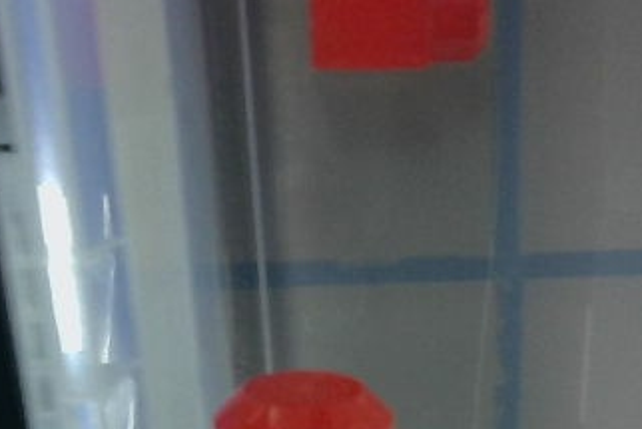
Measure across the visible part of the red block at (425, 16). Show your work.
Real span ≈ 5.8 cm
Endpoints: (312, 16), (489, 16)
Span in the image = 489 − 312 = 177 px
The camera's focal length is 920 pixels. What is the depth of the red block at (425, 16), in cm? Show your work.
Distance from the camera = focal length × real span / span in the image = 920 × 5.8 / 177 = 30.1 cm
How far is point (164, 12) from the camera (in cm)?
26.5
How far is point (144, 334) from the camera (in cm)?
21.8
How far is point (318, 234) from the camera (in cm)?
34.7
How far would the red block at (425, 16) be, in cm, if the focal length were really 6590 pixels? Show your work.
Distance from the camera = focal length × real span / span in the image = 6590 × 5.8 / 177 = 215.9 cm
